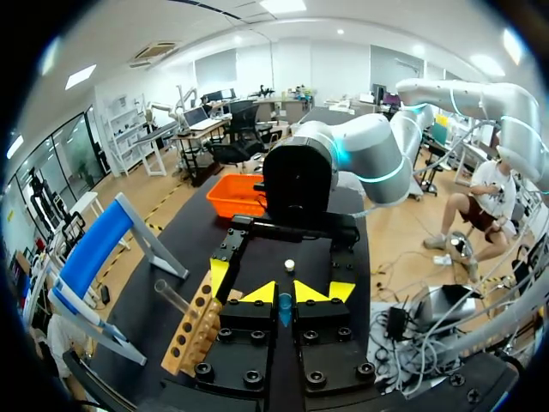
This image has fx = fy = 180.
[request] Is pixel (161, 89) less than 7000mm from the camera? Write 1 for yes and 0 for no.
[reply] 1
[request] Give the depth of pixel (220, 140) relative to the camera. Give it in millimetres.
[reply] 2416
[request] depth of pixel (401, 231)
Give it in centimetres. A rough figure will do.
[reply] 152
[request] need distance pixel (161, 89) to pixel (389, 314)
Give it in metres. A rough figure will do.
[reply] 6.28
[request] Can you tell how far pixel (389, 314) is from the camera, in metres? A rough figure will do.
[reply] 0.84
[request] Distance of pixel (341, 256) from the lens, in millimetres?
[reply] 157
